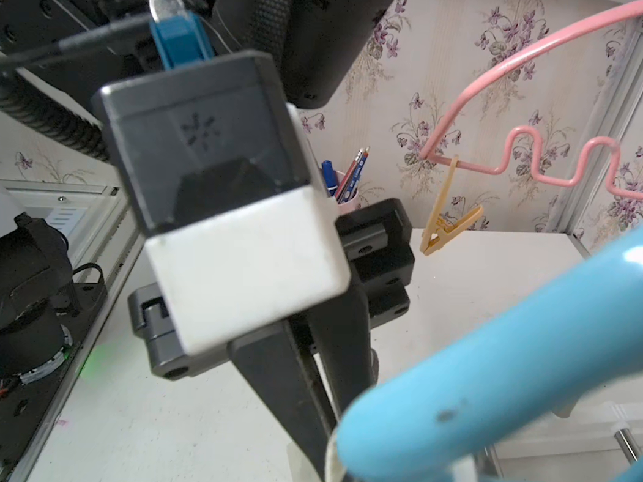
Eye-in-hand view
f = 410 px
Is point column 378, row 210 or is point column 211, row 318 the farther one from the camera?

Point column 378, row 210

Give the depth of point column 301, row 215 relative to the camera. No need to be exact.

0.08 m

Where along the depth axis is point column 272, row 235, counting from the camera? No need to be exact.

0.08 m

